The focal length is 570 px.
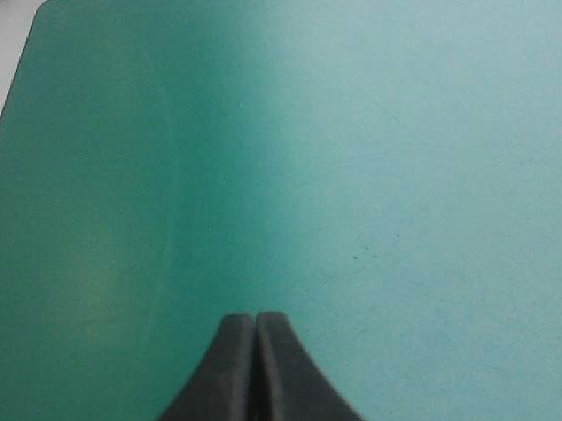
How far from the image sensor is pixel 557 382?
0.399m

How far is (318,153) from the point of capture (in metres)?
0.539

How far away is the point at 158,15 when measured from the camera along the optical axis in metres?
0.696

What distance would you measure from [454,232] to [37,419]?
35.0 cm

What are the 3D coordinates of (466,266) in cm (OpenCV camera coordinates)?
(14.5, 4.4, 45.6)

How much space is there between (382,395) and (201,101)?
34.7 centimetres

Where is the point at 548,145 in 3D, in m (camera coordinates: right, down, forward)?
(0.239, -0.059, 0.526)

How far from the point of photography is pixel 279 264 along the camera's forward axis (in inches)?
18.38

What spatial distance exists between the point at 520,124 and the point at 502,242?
137 mm

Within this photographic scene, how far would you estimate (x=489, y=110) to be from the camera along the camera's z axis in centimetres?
55.8

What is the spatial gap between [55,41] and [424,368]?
21.90 inches

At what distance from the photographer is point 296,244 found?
478mm

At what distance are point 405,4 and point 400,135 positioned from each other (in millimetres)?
216

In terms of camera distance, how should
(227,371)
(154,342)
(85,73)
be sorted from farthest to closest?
1. (85,73)
2. (154,342)
3. (227,371)

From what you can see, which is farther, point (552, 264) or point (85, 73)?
point (85, 73)

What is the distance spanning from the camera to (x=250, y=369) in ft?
0.313

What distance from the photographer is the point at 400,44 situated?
0.628 m

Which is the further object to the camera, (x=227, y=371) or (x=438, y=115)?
(x=438, y=115)

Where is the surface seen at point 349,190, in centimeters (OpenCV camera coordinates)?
(6.1, -1.7, 50.9)

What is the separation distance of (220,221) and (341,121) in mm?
164

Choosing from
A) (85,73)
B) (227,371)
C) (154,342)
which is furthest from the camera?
(85,73)

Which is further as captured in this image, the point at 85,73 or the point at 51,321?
the point at 85,73

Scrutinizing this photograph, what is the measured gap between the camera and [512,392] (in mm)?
396
